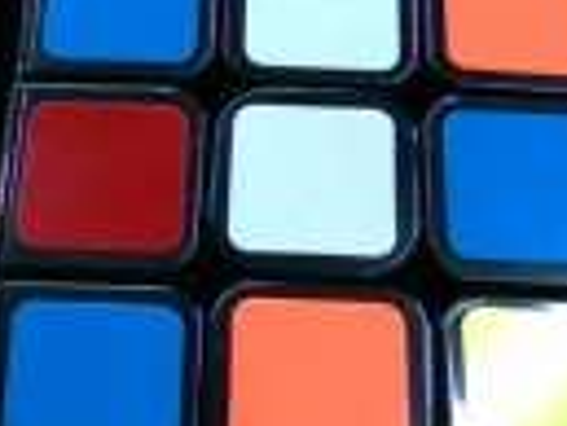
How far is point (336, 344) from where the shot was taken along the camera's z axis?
8.9 cm

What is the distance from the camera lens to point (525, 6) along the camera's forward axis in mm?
109

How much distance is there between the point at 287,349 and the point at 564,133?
0.037 m

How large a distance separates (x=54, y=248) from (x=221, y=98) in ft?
0.079

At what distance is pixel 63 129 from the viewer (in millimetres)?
97

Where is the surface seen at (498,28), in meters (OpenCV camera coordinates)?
(0.023, -0.019, 0.106)

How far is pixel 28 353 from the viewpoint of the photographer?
0.285 ft

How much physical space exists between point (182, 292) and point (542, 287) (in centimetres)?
3.4

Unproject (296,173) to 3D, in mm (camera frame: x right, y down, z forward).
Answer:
(1, -4, 96)

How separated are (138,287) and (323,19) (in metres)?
0.037

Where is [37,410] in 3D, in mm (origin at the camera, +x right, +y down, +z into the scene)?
(-23, 18, 85)

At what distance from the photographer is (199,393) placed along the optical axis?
0.087 m

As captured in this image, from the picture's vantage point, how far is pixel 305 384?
87 mm

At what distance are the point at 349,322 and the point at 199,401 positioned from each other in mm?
16

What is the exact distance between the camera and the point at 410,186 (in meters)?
0.096

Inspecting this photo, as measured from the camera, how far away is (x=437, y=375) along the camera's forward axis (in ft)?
0.293

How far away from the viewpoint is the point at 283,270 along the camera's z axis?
92 millimetres
